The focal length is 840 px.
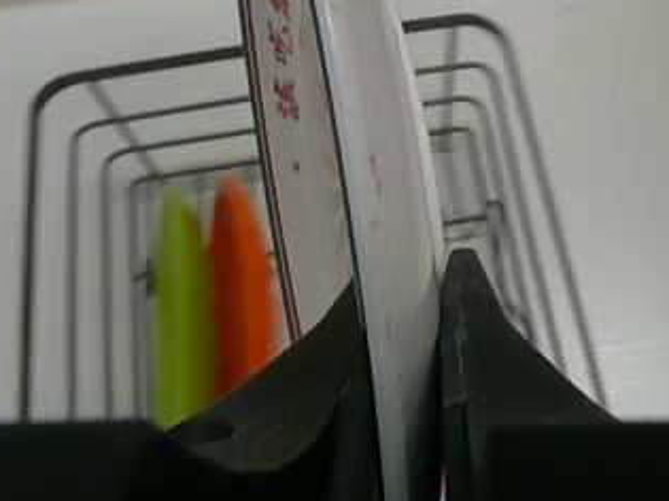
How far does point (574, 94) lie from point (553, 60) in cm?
2.9

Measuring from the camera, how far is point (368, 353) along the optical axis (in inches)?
3.86

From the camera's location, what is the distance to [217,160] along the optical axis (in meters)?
0.546

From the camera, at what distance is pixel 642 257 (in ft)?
1.611

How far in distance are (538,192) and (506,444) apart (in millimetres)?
496

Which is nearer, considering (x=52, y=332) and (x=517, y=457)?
(x=517, y=457)

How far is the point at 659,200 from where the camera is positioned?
50.2 centimetres

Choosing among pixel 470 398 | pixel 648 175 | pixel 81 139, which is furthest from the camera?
pixel 81 139

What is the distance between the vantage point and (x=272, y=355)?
372mm

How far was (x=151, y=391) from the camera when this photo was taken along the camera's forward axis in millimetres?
500

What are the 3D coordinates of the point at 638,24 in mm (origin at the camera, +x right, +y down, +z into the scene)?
(208, -155, 545)

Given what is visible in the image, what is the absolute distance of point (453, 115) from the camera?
53.7cm

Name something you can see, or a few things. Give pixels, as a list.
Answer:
- plate (304, 26)

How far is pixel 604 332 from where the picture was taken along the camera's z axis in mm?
480

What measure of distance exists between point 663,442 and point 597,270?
0.481 meters

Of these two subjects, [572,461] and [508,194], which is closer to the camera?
[572,461]

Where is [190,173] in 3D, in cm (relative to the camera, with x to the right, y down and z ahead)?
(-8.9, -5.0, 54.3)
